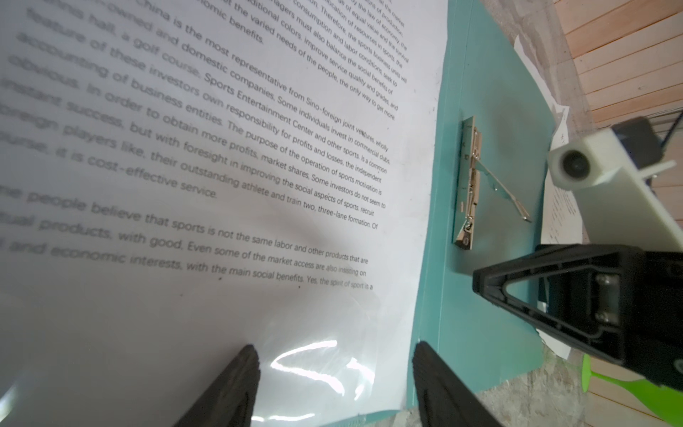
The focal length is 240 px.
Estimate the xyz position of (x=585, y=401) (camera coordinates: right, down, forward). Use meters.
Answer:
(0.503, 0.343, 0.479)

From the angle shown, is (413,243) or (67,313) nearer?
(67,313)

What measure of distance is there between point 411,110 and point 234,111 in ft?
0.367

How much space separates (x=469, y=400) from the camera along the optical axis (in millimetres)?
65

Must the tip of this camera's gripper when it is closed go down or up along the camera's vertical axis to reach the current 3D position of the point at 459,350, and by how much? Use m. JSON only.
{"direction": "down", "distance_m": 0.047}

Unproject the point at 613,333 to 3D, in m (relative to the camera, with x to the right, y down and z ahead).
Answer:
(0.165, 0.063, 0.141)

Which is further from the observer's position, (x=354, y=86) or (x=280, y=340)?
(x=354, y=86)

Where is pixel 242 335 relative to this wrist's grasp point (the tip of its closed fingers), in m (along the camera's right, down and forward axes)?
(-0.036, -0.007, 0.001)

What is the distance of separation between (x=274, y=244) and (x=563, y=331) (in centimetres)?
18.9

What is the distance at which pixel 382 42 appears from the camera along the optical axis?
5.55 inches

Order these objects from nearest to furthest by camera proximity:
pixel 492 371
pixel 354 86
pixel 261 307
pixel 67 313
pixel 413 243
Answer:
pixel 67 313
pixel 261 307
pixel 354 86
pixel 413 243
pixel 492 371

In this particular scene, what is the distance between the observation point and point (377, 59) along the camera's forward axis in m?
0.139

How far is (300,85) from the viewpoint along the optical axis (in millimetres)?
111

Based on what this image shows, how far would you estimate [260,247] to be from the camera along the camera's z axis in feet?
0.328

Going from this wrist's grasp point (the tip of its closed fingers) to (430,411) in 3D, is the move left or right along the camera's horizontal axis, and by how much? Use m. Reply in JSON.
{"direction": "right", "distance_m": 0.032}

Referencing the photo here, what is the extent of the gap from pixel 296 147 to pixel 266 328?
0.075 metres

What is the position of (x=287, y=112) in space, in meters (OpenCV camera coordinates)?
(-0.022, -0.044, 0.107)

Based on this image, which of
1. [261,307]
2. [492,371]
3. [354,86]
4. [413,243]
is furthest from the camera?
[492,371]

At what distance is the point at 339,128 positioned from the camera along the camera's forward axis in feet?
0.404

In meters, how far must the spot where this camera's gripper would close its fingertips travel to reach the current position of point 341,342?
0.030

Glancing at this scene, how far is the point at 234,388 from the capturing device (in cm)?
7.2

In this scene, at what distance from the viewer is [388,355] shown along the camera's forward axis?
0.142m

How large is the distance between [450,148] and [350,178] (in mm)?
103

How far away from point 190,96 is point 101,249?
0.055m

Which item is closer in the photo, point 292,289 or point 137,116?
point 137,116

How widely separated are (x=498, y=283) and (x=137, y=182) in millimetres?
200

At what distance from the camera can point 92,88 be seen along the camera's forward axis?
7.1 centimetres
